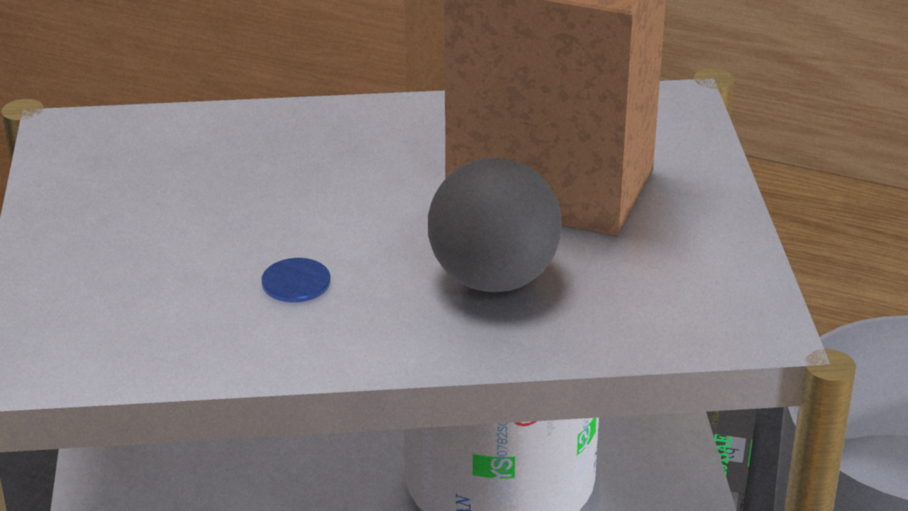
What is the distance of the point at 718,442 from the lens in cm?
113.7

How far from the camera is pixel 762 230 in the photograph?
2.022 ft

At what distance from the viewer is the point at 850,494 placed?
1.001 metres

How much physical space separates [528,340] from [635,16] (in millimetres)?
106

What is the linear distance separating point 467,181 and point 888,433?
66.9cm

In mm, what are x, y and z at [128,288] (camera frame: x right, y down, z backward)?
(-105, 11, -589)

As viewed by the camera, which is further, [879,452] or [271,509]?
[879,452]

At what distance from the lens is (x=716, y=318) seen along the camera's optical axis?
0.576 m

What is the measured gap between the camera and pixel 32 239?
612 millimetres

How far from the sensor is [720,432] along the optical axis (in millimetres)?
1145

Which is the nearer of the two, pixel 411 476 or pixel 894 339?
pixel 411 476

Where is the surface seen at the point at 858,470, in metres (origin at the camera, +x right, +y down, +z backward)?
(0.252, 0.134, -1.134)

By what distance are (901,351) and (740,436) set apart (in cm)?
11.2

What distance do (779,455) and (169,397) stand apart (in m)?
0.609

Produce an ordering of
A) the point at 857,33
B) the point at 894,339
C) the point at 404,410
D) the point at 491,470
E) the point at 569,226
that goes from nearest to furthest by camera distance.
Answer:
the point at 404,410
the point at 569,226
the point at 491,470
the point at 894,339
the point at 857,33

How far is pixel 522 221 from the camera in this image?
56.1 centimetres

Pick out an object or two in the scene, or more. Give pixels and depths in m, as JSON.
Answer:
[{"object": "coin", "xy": [296, 279], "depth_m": 0.590}]

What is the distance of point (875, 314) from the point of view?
235.8 cm
